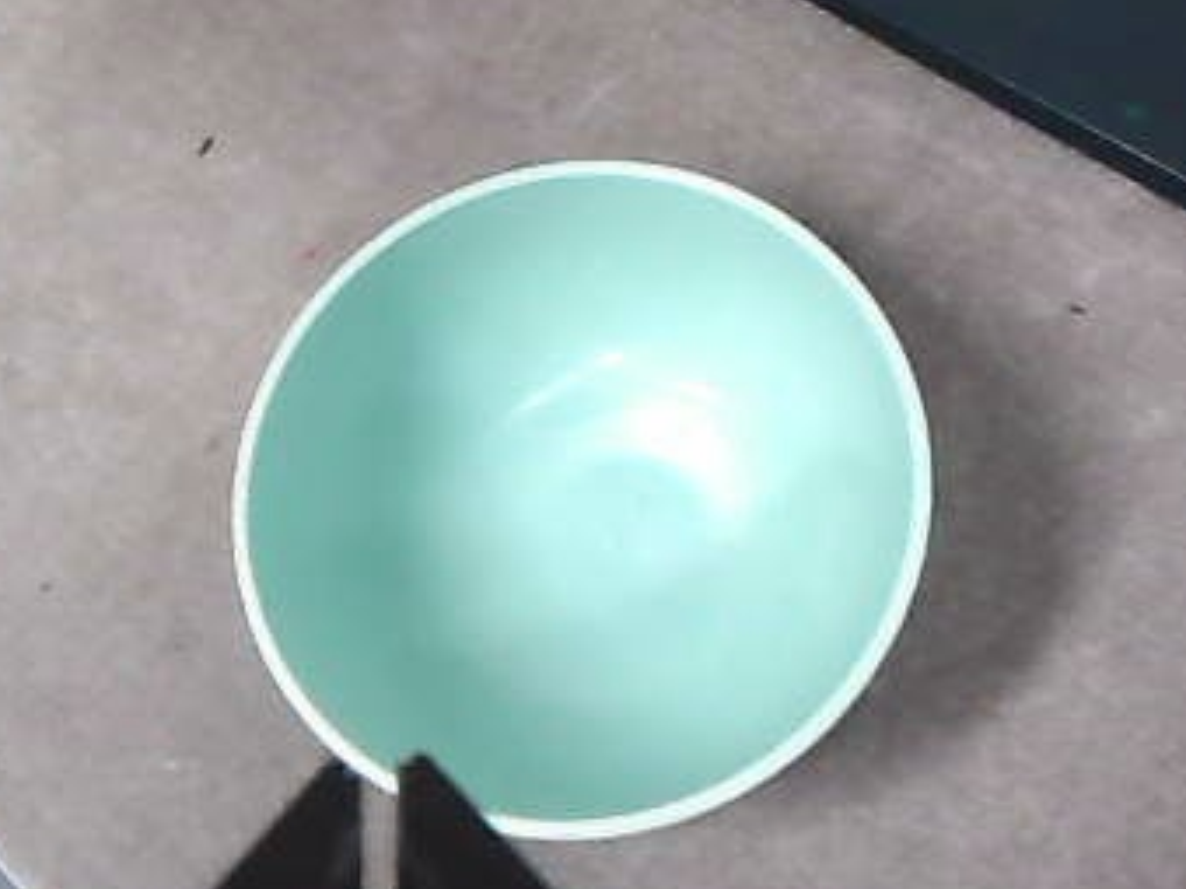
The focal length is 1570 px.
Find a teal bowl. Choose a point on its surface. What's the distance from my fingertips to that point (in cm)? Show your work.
Where the fingertips would meet: pixel (383, 811), depth ≈ 12.3 cm
Teal bowl: pixel (586, 495), depth ≈ 32.4 cm
Forward = object depth - fingertip depth = 32.4 - 12.3 = 20.1 cm
Right of the fingertips ≈ 4.3 cm
Down from the fingertips ≈ -1.7 cm
Distance = √(forward² + right² + down²) = √(20.1² + 4.3² + (-1.7)²) = 20.6 cm
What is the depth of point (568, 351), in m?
0.33
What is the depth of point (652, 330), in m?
0.32
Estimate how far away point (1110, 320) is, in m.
0.30
